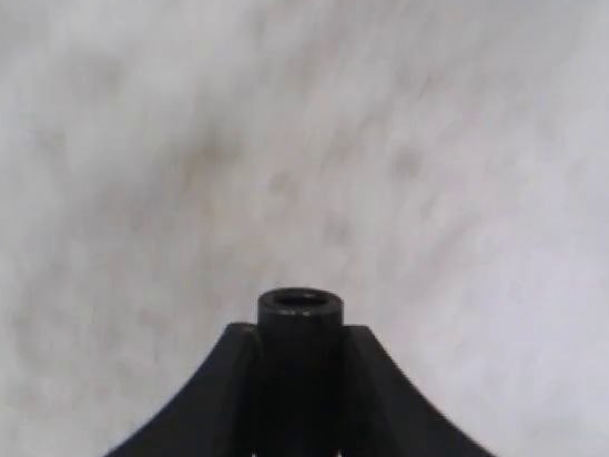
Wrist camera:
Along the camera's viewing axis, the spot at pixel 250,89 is 0.213 m out.
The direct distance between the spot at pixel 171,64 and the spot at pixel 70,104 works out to 0.040 m.
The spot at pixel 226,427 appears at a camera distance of 0.078 m.
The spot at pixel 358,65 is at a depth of 0.224 m.
